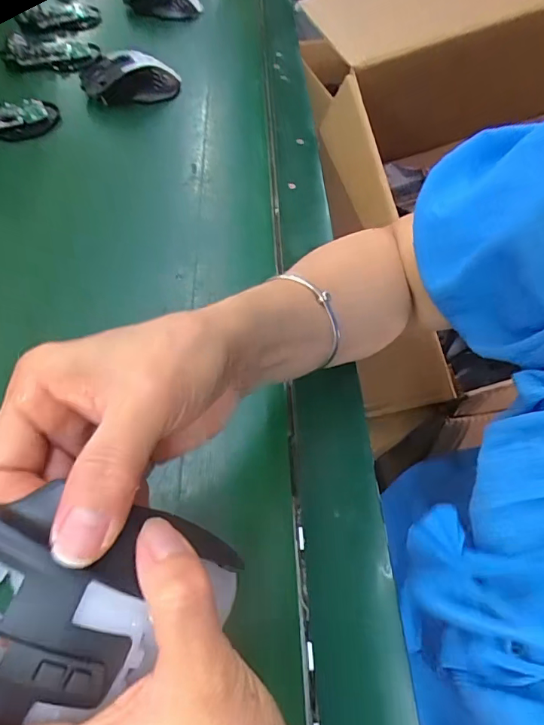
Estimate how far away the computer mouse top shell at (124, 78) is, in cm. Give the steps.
Endpoints: (80, 84), (180, 78)
Physical size ≈ 11.6 cm
Apparent size = √((180 - 80)² + (84 - 78)²) = 100 px
Focal length ≈ 470 px
Distance = focal length · physical size / apparent size = 470 · 11.6 / 100 = 54.5 cm
